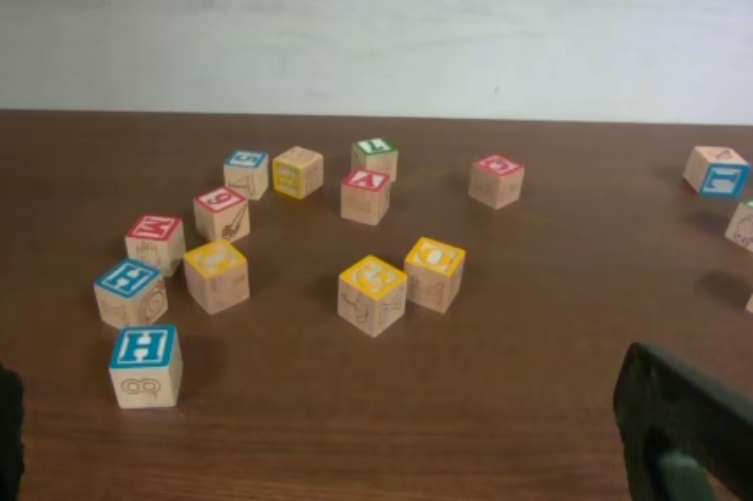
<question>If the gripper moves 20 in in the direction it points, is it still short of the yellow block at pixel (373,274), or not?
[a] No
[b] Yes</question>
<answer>a</answer>
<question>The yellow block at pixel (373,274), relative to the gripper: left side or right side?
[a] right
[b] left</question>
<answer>a</answer>
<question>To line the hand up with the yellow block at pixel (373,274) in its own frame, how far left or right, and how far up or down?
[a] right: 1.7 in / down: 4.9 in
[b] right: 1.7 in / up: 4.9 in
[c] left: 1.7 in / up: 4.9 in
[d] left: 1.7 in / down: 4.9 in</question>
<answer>a</answer>
